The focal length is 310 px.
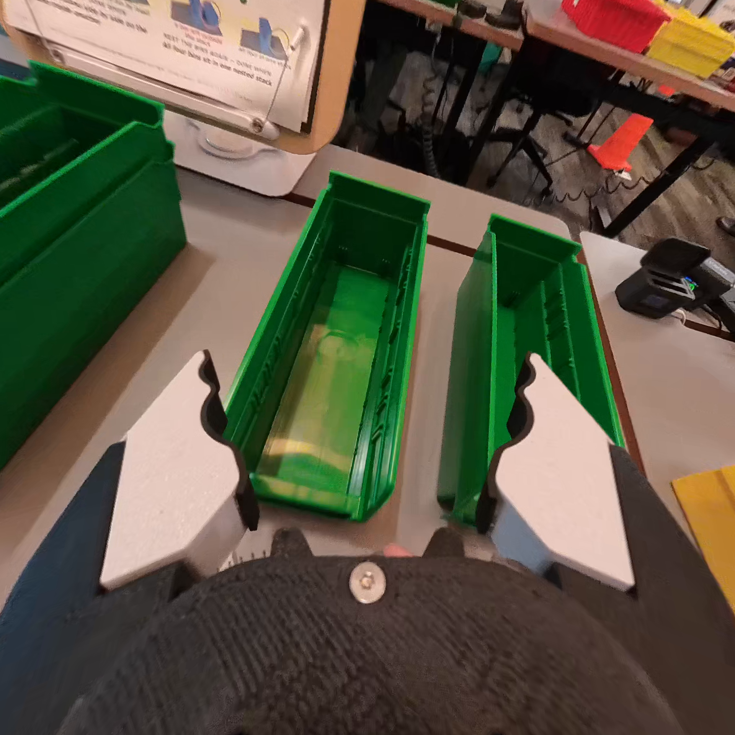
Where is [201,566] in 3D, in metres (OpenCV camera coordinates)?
(-0.033, 0.039, 0.061)

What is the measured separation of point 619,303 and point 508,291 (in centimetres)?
22.3

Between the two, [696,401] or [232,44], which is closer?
[232,44]

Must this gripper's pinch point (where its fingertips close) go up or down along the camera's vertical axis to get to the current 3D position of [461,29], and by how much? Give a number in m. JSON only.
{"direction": "up", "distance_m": 1.197}

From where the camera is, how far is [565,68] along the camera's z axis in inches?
47.33

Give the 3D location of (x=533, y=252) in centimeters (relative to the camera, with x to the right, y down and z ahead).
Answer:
(18.8, -12.9, 34.8)

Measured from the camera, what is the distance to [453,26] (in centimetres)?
110.0

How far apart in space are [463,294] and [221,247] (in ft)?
0.953

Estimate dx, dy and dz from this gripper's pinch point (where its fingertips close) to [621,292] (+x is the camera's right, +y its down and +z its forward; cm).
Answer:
(39.3, -10.1, 32.4)

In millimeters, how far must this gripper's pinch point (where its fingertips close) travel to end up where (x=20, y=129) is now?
332

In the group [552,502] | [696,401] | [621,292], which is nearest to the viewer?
[552,502]

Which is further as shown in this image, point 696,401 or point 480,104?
point 480,104

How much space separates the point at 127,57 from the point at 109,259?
0.705 feet

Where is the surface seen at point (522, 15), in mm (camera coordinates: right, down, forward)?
(593, -1344, 1178)

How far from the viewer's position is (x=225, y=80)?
0.973 ft

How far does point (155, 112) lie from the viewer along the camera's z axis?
252mm

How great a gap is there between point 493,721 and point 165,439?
0.084 m

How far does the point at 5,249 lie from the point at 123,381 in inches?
4.76

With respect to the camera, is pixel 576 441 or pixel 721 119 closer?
pixel 576 441

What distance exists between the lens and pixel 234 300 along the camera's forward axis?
328 mm

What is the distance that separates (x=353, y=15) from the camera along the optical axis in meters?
0.280

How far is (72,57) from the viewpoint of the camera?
290mm

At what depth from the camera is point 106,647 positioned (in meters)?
0.046

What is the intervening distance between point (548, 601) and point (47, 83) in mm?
440

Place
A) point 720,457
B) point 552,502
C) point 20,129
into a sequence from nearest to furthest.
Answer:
point 552,502 → point 20,129 → point 720,457

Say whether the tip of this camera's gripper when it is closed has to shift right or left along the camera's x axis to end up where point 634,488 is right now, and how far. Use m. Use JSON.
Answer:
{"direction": "right", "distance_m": 0.060}

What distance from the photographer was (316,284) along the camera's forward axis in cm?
32.6
